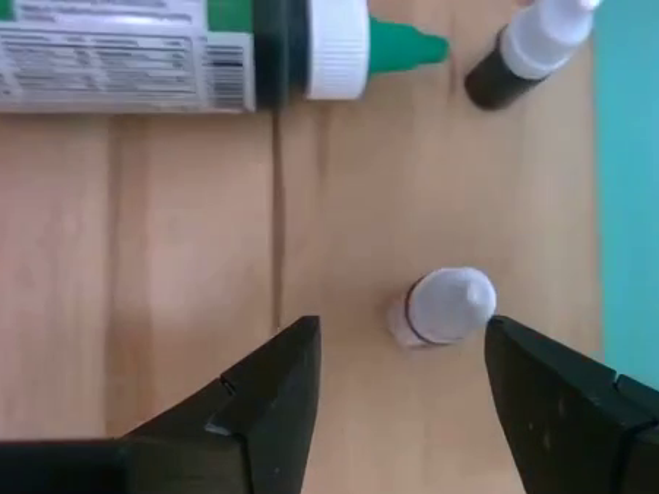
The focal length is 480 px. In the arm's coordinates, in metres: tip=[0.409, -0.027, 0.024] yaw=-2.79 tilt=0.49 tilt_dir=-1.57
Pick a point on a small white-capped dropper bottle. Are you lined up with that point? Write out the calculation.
Small white-capped dropper bottle: at (443, 306)
Spot straight below the gripper: (386, 335)
Gap right in the image ≈ 0.008 m
Gap up in the image ≈ 0.009 m
Image right, in the arm's axes = (cos(yaw), sin(yaw)) = (cos(-2.79), sin(-2.79)) = (-0.939, -0.344)
Image up, in the arm's axes = (-sin(yaw), cos(yaw)) = (0.344, -0.939)
Move = gap right · image right + gap up · image up = 0.008 · (-0.939, -0.344) + 0.009 · (0.344, -0.939) = (-0.004, -0.011) m
Goal = tip + move = (0.409, -0.027) + (-0.004, -0.011) = (0.405, -0.038) m
Distance to move = √((-0.004)² + (-0.011)²) = 0.012 m
Lined up (within 0.02 m)? 0.012 < 0.02, so yes
